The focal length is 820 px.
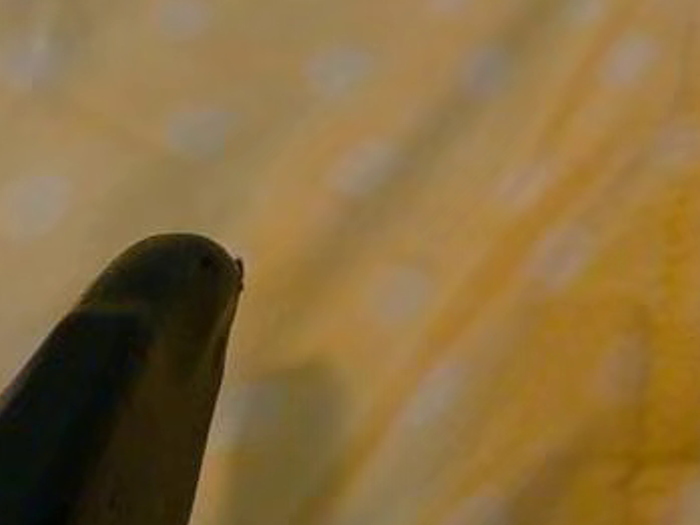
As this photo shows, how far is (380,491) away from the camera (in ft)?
0.391

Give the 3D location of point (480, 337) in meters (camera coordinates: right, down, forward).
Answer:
(0.020, 0.012, 0.127)

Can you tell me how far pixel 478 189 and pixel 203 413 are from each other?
66mm

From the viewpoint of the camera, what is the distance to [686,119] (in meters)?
0.139

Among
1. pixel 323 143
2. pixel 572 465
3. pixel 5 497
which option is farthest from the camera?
pixel 323 143

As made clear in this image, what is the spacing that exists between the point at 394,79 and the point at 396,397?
6.0 cm

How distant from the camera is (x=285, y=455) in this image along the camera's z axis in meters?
0.123

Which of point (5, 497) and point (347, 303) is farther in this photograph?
point (347, 303)

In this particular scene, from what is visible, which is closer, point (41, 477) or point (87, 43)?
point (41, 477)

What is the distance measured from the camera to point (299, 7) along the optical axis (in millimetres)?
157

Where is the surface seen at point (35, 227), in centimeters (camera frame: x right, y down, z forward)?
(-5.2, -0.6, 13.9)

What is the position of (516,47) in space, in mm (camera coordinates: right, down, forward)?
(31, -41, 150)

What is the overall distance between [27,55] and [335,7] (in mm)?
58

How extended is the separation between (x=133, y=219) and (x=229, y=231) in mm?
16

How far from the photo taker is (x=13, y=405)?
0.225ft

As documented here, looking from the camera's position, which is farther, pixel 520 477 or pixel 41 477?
pixel 520 477

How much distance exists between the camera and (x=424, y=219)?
5.38 inches

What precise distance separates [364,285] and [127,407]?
0.066m

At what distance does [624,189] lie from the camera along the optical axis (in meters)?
0.134

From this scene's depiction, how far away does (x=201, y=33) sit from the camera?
0.155 meters

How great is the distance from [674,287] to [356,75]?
0.224 feet

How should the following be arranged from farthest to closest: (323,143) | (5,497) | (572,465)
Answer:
(323,143) → (572,465) → (5,497)

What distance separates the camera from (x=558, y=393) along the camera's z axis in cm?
12.1
